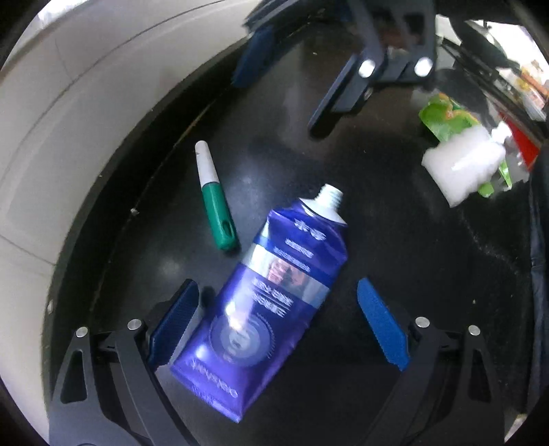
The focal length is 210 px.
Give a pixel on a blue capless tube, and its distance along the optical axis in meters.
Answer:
(271, 295), 0.108 meters

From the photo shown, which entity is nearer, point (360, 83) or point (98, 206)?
point (360, 83)

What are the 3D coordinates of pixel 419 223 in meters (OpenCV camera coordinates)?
(0.109, 0.000, 0.132)

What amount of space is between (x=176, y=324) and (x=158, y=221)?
0.092 meters

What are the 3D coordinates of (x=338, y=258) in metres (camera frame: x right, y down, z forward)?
(0.036, 0.019, 0.113)

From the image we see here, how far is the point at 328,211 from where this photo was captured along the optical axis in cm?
11.3

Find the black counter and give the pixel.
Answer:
(394, 247)

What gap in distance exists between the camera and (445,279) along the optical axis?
0.113 meters

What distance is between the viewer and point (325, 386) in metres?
0.095

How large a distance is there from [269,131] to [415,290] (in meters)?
0.173

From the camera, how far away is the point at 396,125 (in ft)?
0.582

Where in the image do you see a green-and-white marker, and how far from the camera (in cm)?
(214, 202), 13.5 cm

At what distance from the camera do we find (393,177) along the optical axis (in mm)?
150

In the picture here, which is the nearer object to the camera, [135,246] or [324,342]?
[324,342]

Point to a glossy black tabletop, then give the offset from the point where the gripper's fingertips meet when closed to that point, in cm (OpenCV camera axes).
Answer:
[394, 213], offset (8.8, -4.2, 0.7)

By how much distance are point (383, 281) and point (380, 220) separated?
0.142 feet

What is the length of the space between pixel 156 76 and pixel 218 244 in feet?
0.529

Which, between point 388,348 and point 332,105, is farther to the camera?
point 332,105

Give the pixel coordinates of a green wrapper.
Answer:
[446,120]

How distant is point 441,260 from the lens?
0.391 ft

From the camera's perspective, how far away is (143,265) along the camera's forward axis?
0.433 feet

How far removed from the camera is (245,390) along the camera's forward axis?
93 millimetres
